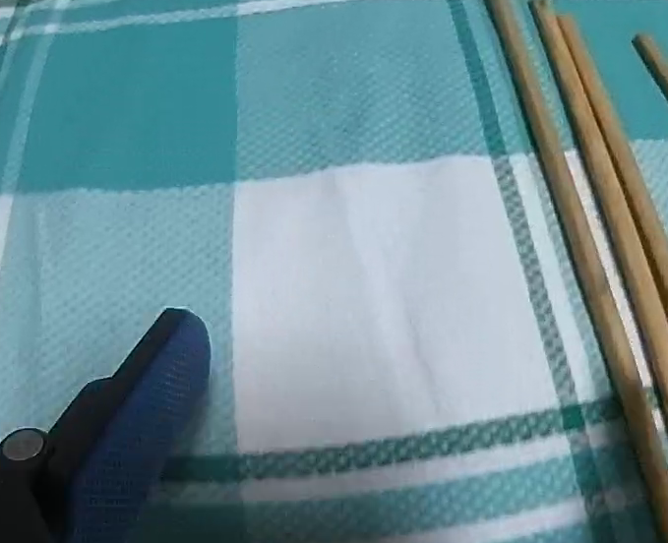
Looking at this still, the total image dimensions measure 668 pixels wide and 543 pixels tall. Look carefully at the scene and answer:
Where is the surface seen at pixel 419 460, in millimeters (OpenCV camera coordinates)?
(18, 44, 134)

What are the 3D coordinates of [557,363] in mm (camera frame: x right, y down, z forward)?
(53, 24, 142)

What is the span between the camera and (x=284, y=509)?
13.2cm

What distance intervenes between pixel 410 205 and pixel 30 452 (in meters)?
0.117

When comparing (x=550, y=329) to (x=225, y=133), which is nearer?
(x=550, y=329)

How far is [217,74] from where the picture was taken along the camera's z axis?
0.187 m

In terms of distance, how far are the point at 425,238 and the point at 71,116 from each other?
0.120 m

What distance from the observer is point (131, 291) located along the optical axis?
0.511 feet

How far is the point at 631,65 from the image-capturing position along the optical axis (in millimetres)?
183

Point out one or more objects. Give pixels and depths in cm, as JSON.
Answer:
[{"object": "teal checked tablecloth", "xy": [65, 85], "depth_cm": 18.8}]

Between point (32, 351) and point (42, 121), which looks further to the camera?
point (42, 121)

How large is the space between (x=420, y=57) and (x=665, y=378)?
12.4 cm

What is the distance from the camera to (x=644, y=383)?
138mm

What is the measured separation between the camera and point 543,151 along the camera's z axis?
0.168 meters

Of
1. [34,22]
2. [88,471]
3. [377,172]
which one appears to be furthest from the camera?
[34,22]

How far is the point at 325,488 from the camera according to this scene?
0.133 metres

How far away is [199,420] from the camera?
0.141m

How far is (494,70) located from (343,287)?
90mm
